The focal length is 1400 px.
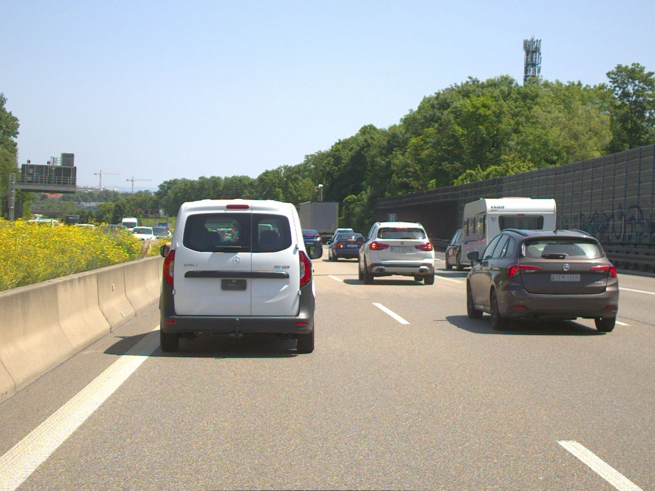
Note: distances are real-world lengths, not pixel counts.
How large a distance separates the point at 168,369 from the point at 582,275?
680 cm

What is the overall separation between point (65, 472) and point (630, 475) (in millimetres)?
3489

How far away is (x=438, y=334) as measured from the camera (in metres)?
19.9

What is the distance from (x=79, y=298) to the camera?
53.7ft

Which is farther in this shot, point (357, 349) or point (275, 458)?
point (357, 349)

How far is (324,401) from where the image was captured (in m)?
12.2

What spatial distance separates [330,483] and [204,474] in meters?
0.84

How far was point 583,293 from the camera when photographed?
19.1m

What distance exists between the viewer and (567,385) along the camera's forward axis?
45.1 ft

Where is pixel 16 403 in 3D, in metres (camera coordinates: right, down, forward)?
(-2.59, 1.31, 11.67)

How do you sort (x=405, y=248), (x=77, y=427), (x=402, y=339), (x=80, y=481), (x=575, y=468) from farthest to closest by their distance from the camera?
(x=405, y=248) → (x=402, y=339) → (x=77, y=427) → (x=575, y=468) → (x=80, y=481)

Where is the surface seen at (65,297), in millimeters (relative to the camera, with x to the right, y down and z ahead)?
(-2875, 565, 15350)

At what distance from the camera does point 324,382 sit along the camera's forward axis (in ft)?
44.5

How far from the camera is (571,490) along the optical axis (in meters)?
8.20

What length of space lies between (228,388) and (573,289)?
24.4 ft

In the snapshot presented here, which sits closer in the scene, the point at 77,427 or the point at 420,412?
the point at 77,427

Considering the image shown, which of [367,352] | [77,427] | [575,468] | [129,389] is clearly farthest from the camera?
[367,352]

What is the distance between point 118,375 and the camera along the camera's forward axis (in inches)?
550

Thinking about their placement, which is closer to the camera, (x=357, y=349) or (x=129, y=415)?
(x=129, y=415)

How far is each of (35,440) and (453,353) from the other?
7901 mm

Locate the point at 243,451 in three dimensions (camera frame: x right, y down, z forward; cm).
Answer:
(-56, 138, 941)

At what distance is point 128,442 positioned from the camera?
32.2ft

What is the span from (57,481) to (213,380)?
551 centimetres
